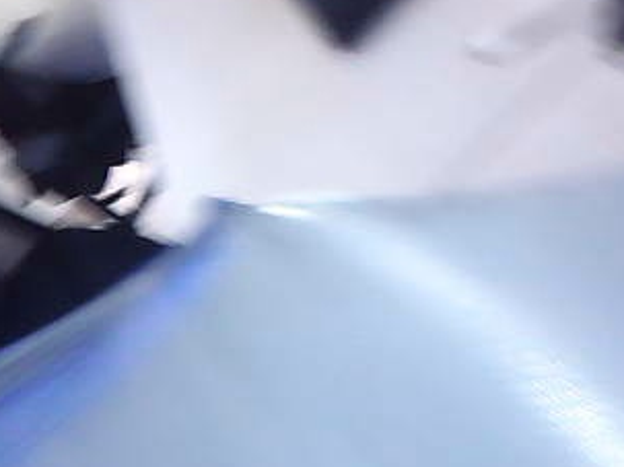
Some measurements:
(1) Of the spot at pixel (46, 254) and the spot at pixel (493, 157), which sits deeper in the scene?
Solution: the spot at pixel (46, 254)
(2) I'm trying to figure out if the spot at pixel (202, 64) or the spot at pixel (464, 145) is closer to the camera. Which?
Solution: the spot at pixel (464, 145)
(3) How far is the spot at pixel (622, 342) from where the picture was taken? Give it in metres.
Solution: 0.384 meters
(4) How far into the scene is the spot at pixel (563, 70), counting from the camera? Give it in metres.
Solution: 0.512 meters
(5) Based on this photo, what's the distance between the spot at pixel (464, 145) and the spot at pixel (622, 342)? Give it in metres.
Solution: 0.184 meters
